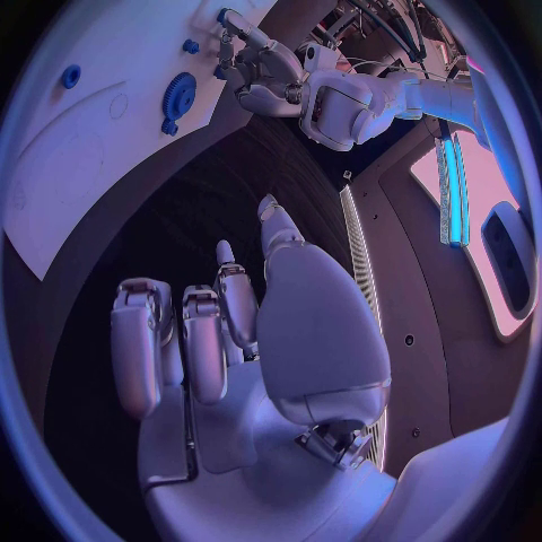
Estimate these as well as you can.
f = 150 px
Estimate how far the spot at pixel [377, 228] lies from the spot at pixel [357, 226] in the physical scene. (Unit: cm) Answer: 31.2 cm
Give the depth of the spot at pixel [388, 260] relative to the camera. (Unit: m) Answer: 1.315 m
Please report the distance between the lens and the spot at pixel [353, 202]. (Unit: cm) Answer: 205.0 cm
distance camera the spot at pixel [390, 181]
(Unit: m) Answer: 1.615 m
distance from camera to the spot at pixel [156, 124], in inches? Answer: 5.7 in
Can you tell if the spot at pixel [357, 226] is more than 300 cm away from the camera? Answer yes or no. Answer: No
